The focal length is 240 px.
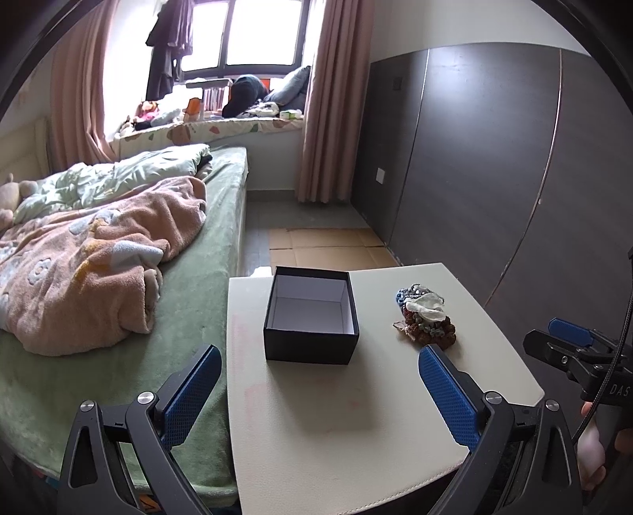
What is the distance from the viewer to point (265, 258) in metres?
1.221

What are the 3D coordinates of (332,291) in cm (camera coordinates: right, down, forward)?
(2.1, 2.3, 36.2)

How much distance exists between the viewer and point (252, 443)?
7.68 inches

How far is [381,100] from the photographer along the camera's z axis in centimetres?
123.7

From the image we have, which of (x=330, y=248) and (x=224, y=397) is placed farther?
(x=330, y=248)

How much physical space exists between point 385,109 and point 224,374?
158.7 cm

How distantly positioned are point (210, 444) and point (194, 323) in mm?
173

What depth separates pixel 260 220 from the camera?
1.558 m

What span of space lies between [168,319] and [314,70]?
161.6 centimetres

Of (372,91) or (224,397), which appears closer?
(224,397)

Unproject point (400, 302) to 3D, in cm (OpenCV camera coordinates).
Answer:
(13.6, 4.3, 38.4)

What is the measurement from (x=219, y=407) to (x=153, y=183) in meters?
0.735

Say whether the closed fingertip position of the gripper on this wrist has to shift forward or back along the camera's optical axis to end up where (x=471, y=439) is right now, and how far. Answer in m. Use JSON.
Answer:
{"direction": "back", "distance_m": 0.076}

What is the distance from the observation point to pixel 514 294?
59.2 cm

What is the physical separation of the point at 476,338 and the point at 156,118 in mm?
2557

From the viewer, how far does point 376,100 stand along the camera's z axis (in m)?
1.289

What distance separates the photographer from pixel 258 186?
1.722 meters

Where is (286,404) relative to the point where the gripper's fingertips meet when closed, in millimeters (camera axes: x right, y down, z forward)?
(-34, 105, 108)

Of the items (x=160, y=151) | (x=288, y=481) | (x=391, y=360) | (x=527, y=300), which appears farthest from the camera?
(x=160, y=151)

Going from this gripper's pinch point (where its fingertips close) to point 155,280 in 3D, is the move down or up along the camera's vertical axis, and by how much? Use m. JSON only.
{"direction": "up", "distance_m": 0.027}

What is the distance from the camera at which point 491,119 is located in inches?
21.82

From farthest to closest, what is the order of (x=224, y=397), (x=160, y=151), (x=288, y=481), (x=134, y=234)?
(x=160, y=151) → (x=134, y=234) → (x=224, y=397) → (x=288, y=481)

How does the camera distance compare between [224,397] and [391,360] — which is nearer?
[224,397]

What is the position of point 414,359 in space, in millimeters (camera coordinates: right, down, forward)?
(131, 115, 301)

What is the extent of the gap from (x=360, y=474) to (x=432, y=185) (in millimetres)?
1095

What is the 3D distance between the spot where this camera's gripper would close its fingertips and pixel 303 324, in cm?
20.5

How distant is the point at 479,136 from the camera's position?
639 millimetres
